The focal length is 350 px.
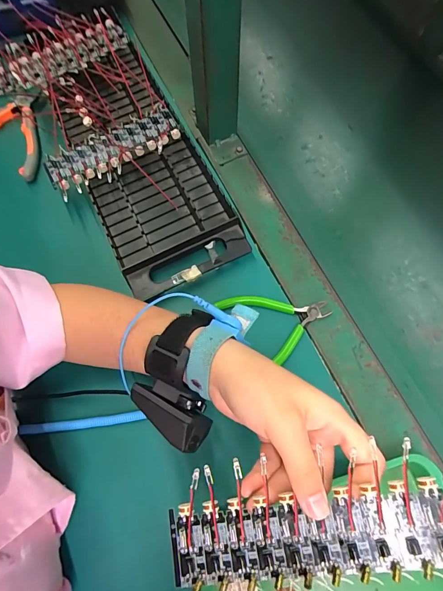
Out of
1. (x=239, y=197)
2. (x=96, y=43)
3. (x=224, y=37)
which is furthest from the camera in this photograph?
(x=96, y=43)

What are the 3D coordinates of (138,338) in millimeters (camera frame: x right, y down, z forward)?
(-65, 34, 273)

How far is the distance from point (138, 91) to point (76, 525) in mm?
529

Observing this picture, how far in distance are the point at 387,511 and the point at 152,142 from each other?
411 mm

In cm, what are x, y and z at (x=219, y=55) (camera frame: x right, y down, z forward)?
(-0.2, -22.3, 33.4)

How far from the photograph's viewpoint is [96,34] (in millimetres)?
481

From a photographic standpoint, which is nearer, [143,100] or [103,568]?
[103,568]

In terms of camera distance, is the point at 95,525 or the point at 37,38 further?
the point at 37,38

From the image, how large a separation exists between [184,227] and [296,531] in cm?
31.6

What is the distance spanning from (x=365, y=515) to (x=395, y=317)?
0.24m

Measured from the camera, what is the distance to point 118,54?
0.51m

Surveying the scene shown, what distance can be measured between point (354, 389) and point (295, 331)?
8.0 cm

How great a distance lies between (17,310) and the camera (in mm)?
275

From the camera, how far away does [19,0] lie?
0.53 metres

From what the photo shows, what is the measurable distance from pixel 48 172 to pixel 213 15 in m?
0.24

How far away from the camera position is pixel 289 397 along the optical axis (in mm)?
204

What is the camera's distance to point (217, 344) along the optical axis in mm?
233

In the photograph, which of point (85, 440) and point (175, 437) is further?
point (85, 440)

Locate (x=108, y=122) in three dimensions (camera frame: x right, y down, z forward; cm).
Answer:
(-14.9, -22.8, 46.7)

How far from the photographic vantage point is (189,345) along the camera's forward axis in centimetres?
24.4

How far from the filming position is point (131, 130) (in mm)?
427

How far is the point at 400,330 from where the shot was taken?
0.38 metres

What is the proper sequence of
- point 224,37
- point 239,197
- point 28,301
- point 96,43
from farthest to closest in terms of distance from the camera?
point 96,43
point 239,197
point 224,37
point 28,301
